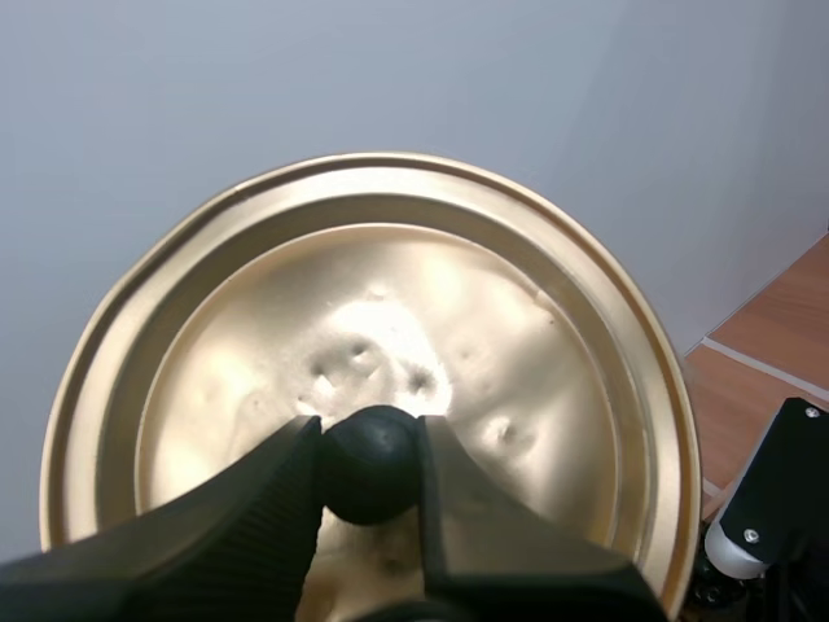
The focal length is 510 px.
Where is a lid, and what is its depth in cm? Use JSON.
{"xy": [341, 284], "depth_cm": 15.2}
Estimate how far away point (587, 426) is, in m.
0.142
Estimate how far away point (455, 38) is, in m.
0.341
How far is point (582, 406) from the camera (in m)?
0.143
